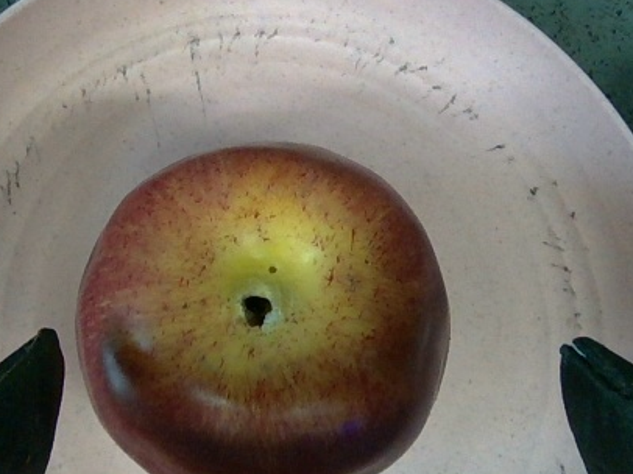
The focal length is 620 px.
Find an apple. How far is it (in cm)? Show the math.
Location: (264, 317)
Edge pixels: (82, 370), (442, 280)
Size in the image = √((442 - 82)² + (370 - 280)²) = 371 px
Real size ≈ 7.0 cm
Distance = focal length × real size / size in the image = 620 × 7.0 / 371 = 11.7 cm
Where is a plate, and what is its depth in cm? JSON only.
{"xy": [181, 45], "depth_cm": 19.2}
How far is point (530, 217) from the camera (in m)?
0.197
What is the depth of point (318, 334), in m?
0.106
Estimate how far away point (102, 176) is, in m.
0.181
